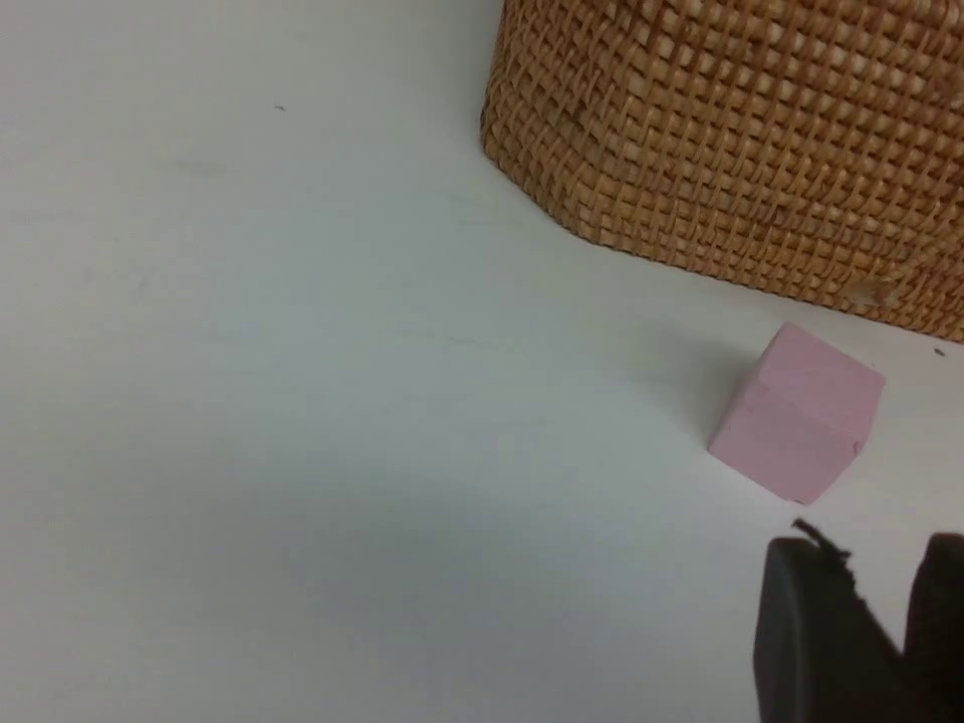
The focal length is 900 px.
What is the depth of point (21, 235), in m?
0.250
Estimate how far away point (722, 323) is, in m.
0.324
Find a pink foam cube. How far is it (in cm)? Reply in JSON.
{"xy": [792, 433], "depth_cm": 25.6}
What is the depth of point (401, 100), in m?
0.355
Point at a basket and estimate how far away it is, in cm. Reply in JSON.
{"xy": [873, 157], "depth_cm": 30.0}
